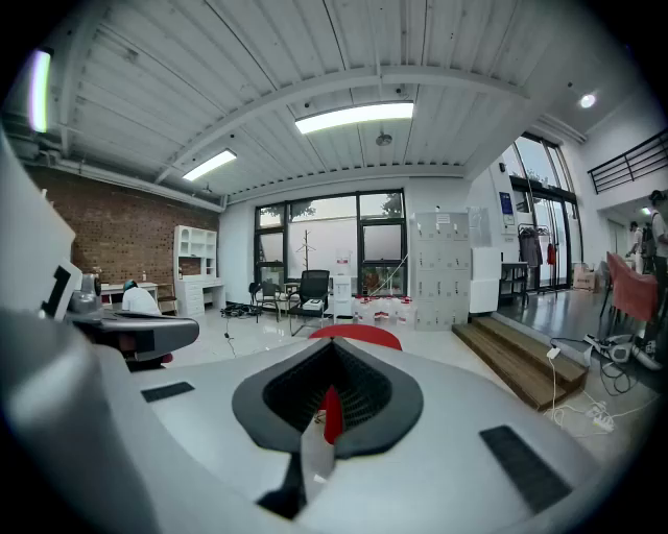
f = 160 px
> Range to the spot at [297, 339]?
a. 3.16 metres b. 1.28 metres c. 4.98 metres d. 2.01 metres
d
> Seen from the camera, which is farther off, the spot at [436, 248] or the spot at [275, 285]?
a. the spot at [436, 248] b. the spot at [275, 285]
b
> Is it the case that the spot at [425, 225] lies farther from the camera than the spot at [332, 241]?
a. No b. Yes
a
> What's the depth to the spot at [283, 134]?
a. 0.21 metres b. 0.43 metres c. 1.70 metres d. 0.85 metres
c
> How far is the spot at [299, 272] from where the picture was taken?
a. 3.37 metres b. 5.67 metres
a
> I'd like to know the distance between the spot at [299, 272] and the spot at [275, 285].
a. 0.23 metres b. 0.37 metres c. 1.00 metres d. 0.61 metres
d
